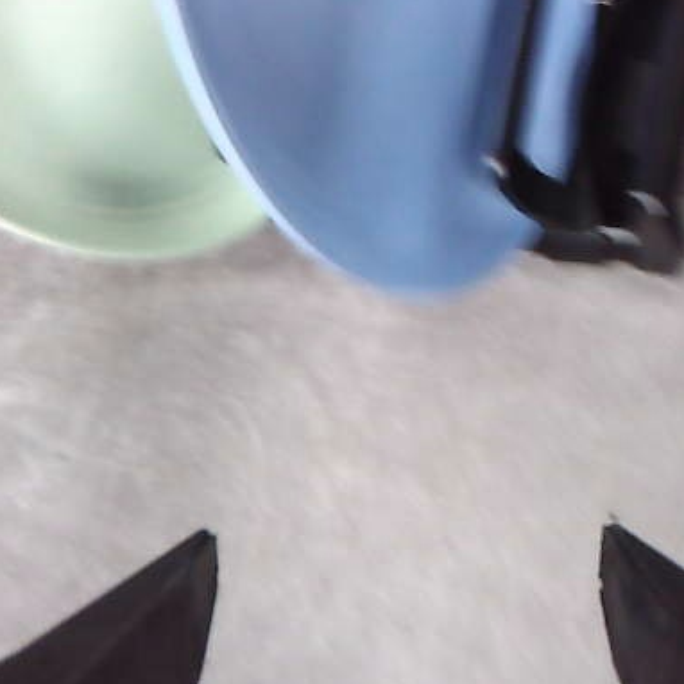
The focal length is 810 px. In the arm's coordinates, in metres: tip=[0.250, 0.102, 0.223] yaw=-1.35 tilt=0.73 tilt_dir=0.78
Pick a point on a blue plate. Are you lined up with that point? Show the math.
Blue plate: pixel (346, 95)
Where the gripper would land if lowered straight down: (634, 555)
Offset right in the image ≈ -0.056 m
Offset up in the image ≈ 0.134 m
Image right, in the arm's axes = (cos(yaw), sin(yaw)) = (cos(-1.35), sin(-1.35)) = (0.219, -0.976)
Image up, in the arm's axes = (-sin(yaw), cos(yaw)) = (0.976, 0.219)
Move = offset right × image right + offset up × image up = -0.056 × (0.219, -0.976) + 0.134 × (0.976, 0.219) = (0.119, 0.084) m
Target = tip + move = (0.250, 0.102) + (0.119, 0.084) = (0.369, 0.186) m
Distance to move = √(0.119² + 0.084²) = 0.146 m
Lined up (within 0.02 m)? 0.146 ≥ 0.02, so no
